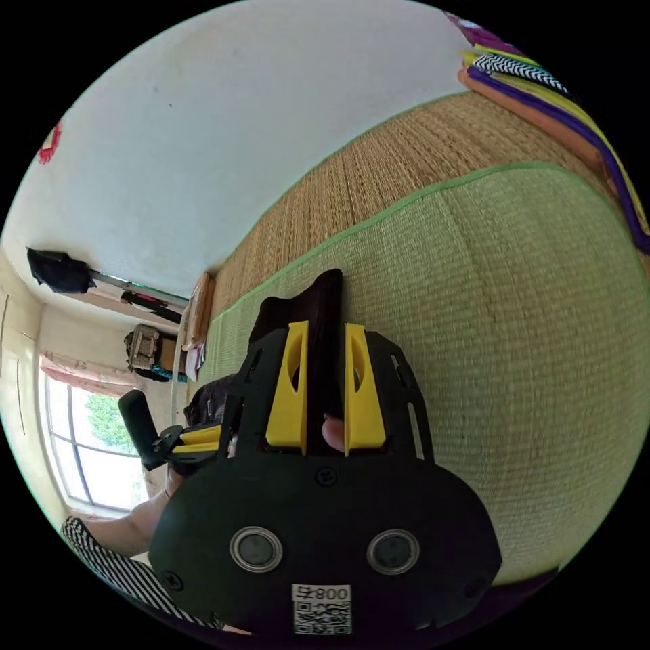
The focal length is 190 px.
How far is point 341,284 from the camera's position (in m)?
0.250

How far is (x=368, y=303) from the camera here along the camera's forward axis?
0.711 feet

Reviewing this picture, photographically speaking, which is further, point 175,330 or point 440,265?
point 175,330

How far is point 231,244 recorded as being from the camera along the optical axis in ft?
2.272

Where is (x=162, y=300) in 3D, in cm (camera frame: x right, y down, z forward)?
(-118.4, -22.2, 109.8)

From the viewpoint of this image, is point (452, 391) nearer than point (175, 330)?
Yes

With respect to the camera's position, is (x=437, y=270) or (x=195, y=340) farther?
(x=195, y=340)

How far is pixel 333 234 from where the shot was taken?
29.0cm

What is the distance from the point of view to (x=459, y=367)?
13.5 cm

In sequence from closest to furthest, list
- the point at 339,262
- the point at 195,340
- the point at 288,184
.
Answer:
the point at 339,262
the point at 288,184
the point at 195,340

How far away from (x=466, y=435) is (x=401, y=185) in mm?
308

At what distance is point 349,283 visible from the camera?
24.4cm

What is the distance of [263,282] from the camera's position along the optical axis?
431 mm

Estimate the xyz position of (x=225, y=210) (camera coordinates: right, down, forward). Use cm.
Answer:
(-33.4, -41.3, 52.7)

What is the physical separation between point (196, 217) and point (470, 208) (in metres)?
0.790

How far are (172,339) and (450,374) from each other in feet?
10.404

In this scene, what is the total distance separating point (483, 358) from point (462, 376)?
2.4cm

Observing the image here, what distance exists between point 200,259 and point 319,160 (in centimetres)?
71.5

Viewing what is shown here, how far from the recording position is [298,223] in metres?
0.379

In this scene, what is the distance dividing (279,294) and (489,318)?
0.336 m

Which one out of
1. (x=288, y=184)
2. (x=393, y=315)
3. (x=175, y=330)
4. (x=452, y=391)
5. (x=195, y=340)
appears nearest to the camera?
(x=452, y=391)

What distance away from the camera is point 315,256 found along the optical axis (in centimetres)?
30.8

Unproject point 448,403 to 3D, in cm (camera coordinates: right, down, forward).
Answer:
(10.7, 6.2, 13.4)
